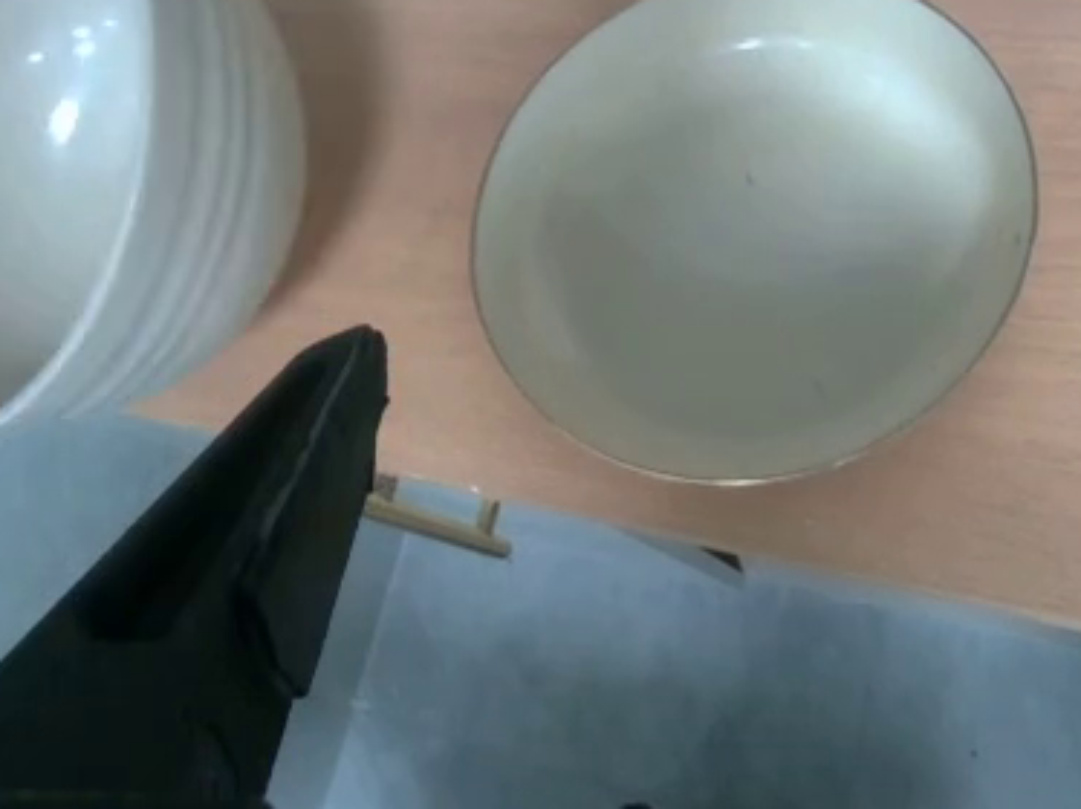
[INFO] the bowl at (x=758, y=215) observed depth: 29 centimeters
[INFO] the bowl at (x=758, y=215) physical width: 16 centimeters
